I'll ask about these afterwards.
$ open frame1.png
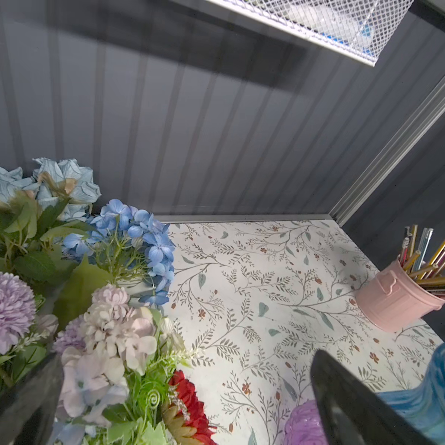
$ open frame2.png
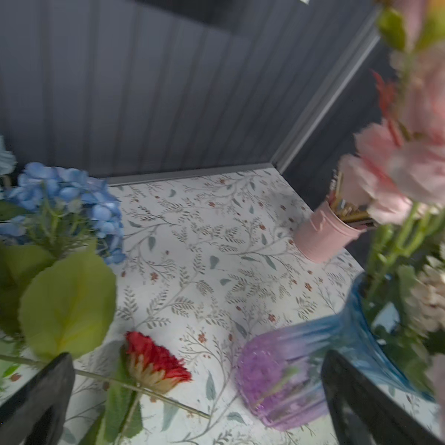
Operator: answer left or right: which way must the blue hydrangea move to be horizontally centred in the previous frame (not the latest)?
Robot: Right
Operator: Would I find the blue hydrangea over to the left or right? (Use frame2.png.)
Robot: Left
